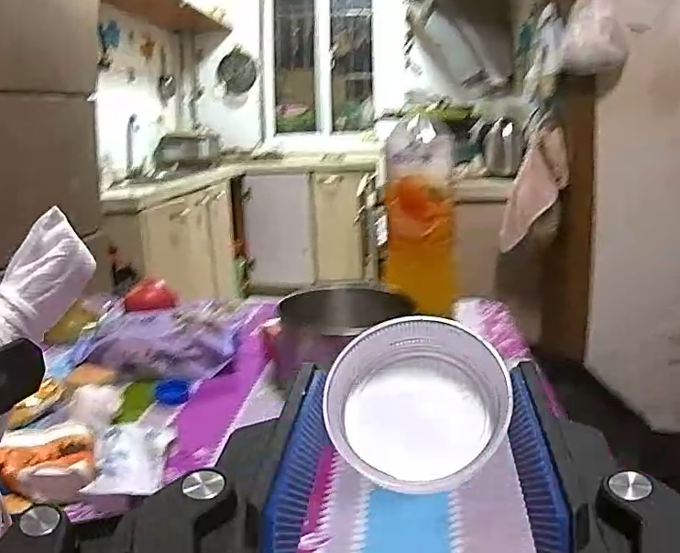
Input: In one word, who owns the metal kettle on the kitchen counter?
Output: Unknown
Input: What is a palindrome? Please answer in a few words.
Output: A word reading identically backwards.
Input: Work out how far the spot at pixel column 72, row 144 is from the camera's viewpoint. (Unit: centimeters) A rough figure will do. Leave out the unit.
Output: 123
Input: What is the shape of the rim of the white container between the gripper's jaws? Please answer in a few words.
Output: Round, like a circle.
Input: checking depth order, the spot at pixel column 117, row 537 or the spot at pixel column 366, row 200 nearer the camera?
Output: spot at pixel column 117, row 537
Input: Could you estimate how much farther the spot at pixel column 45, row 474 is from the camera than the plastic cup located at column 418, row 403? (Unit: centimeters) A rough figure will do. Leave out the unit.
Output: 23
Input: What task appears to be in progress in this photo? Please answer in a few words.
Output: Handling a small container.
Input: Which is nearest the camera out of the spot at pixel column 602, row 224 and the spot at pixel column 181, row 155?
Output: spot at pixel column 602, row 224
